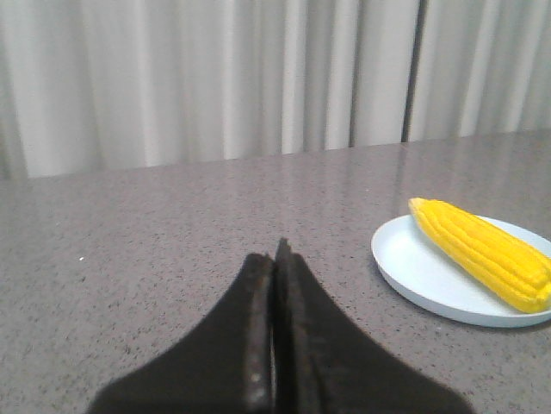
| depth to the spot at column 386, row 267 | 414 millimeters. |
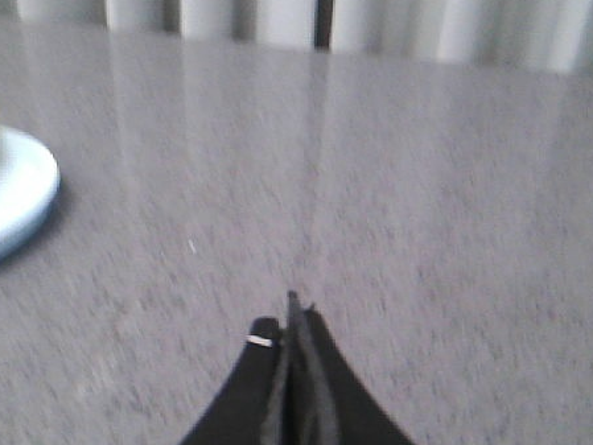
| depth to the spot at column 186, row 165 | 454 millimeters. |
